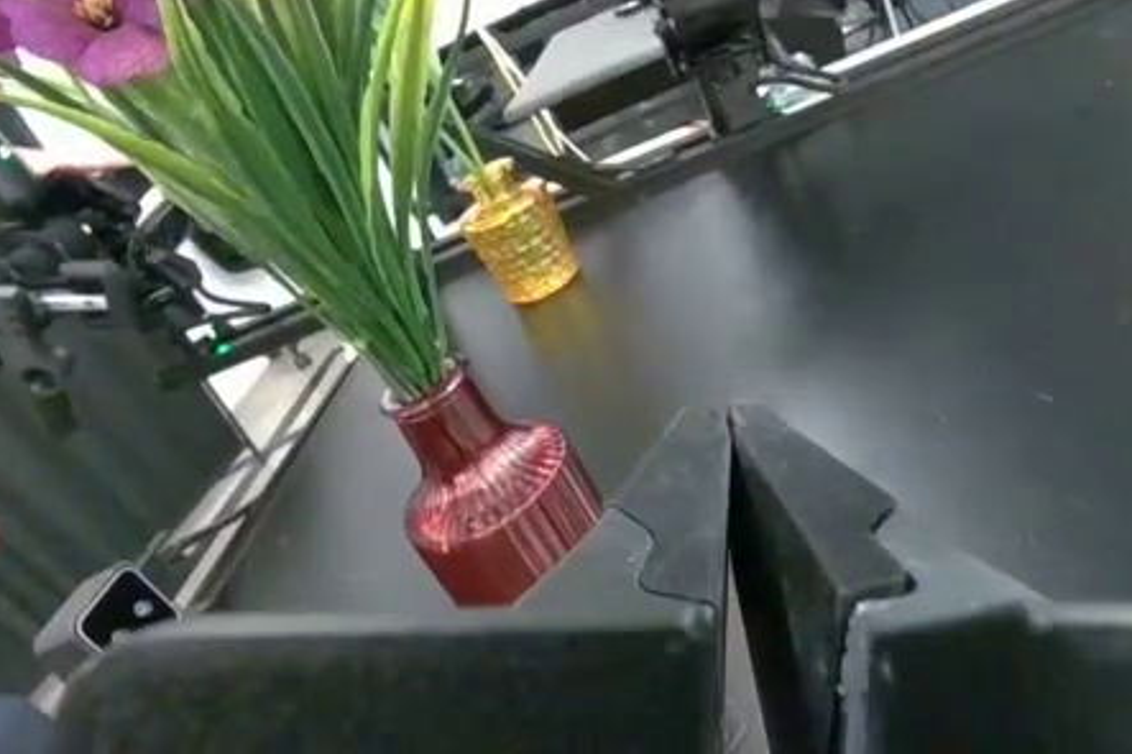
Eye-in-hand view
Is the 100 millimeters finger gap wide enough to fit the small amber vase @ column 517, row 233?
yes
Along the camera's depth axis, is the red vase @ column 504, row 507 closer or farther than the small amber vase @ column 517, row 233?
closer
With the red vase @ column 504, row 507 as the fixed target, is the small amber vase @ column 517, row 233 moved down or up in the image?
down
